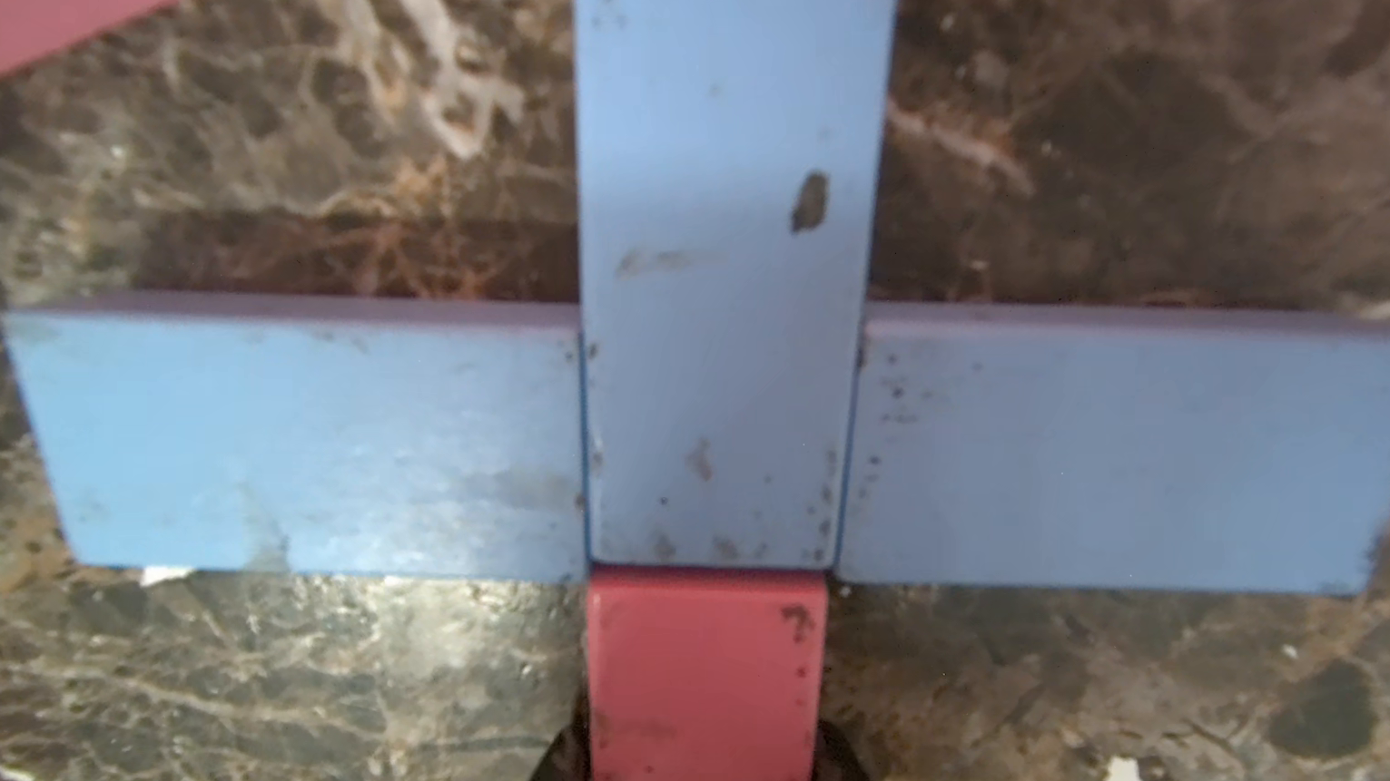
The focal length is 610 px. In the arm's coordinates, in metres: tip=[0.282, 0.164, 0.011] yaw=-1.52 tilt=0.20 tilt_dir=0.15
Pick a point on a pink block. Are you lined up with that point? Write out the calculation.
Pink block: at (708, 643)
Where the gripper would land: (694, 752)
Offset right in the image ≈ 0.001 m
Offset up in the image ≈ 0.029 m
Image right, in the arm's axes = (cos(yaw), sin(yaw)) = (cos(-1.52), sin(-1.52)) = (0.051, -0.999)
Image up, in the arm's axes = (-sin(yaw), cos(yaw)) = (0.999, 0.051)
Move = offset right × image right + offset up × image up = 0.001 × (0.051, -0.999) + 0.029 × (0.999, 0.051) = (0.029, 0.000) m
New position = tip + move = (0.282, 0.164) + (0.029, 0.000) = (0.311, 0.164) m
Distance to move = √(0.029² + 0.000²) = 0.029 m
Lined up (within 0.02 m)? 0.029 ≥ 0.02, so no
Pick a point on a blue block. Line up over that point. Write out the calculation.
Blue block: at (702, 446)
Where the gripper would land: (694, 752)
Offset right in the image ≈ 0.001 m
Offset up in the image ≈ 0.052 m
Image right, in the arm's axes = (cos(yaw), sin(yaw)) = (cos(-1.52), sin(-1.52)) = (0.051, -0.999)
Image up, in the arm's axes = (-sin(yaw), cos(yaw)) = (0.999, 0.051)
Move = offset right × image right + offset up × image up = 0.001 × (0.051, -0.999) + 0.052 × (0.999, 0.051) = (0.052, 0.002) m
New position = tip + move = (0.282, 0.164) + (0.052, 0.002) = (0.334, 0.166) m
Distance to move = √(0.052² + 0.002²) = 0.052 m
Lined up to begin with (within 0.02 m)? 0.052 ≥ 0.02, so no
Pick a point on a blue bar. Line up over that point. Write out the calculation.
Blue bar: at (309, 435)
Where the gripper would land: (694, 752)
Offset right in the image ≈ -0.042 m
Offset up in the image ≈ 0.053 m
Image right, in the arm's axes = (cos(yaw), sin(yaw)) = (cos(-1.52), sin(-1.52)) = (0.051, -0.999)
Image up, in the arm's axes = (-sin(yaw), cos(yaw)) = (0.999, 0.051)
Move = offset right × image right + offset up × image up = -0.042 × (0.051, -0.999) + 0.053 × (0.999, 0.051) = (0.051, 0.045) m
New position = tip + move = (0.282, 0.164) + (0.051, 0.045) = (0.333, 0.209) m
Distance to move = √(0.051² + 0.045²) = 0.068 m
Lined up to begin with (within 0.02 m)? 0.068 ≥ 0.02, so no
